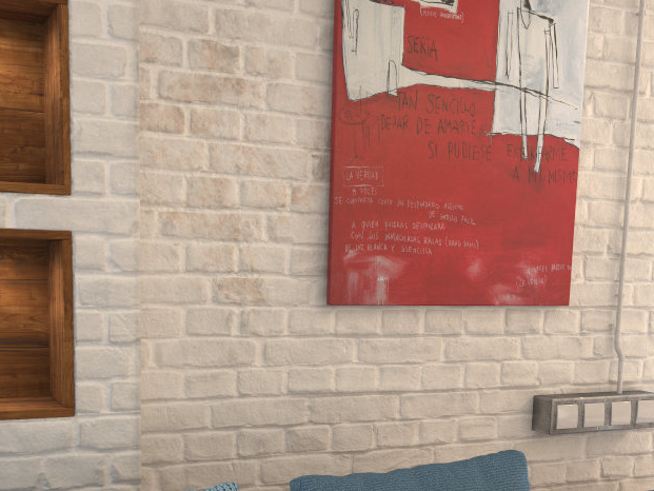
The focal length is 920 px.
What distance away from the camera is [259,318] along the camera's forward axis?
2.20 meters

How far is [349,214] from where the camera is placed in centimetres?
227

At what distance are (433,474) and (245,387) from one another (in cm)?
57

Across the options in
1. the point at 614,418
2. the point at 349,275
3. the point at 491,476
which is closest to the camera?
the point at 491,476

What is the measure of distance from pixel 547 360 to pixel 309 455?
770mm

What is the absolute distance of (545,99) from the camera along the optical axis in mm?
2533

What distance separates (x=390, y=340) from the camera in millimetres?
2359

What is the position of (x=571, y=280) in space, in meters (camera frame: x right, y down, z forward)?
(0.69, 0.10, 2.62)

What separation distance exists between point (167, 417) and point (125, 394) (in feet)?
0.79

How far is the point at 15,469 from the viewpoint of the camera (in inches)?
69.6

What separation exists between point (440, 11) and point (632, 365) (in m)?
1.16

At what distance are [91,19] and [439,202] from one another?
0.96 m

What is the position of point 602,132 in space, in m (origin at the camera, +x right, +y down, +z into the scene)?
(0.76, -0.30, 2.67)

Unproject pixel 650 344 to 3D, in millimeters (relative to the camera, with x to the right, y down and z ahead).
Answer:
(965, 296, 2759)

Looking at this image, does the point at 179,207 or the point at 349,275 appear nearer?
the point at 179,207

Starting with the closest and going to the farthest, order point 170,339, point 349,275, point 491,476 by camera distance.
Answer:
1. point 491,476
2. point 170,339
3. point 349,275

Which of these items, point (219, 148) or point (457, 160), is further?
point (457, 160)

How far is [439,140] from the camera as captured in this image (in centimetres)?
239

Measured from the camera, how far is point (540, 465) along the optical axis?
2.58 meters

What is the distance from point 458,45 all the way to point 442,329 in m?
0.71

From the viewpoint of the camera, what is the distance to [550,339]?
8.50 ft

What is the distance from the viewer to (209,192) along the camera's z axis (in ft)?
7.04
